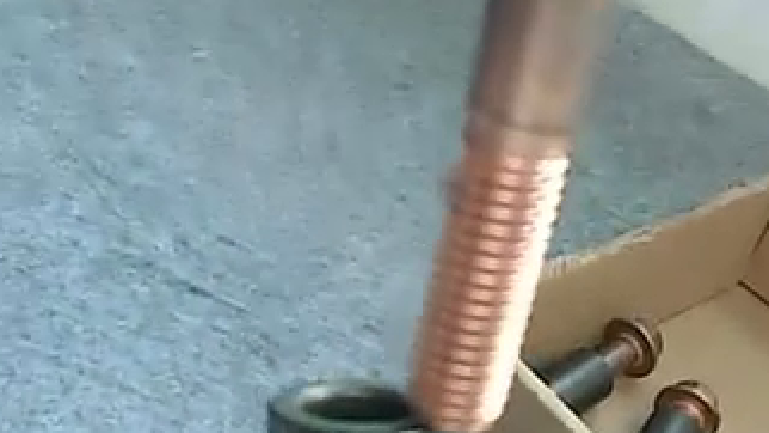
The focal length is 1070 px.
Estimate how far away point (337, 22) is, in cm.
49.0
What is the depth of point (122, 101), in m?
0.421
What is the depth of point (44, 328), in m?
0.332
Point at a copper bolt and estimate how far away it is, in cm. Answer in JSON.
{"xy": [545, 8], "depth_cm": 9.0}
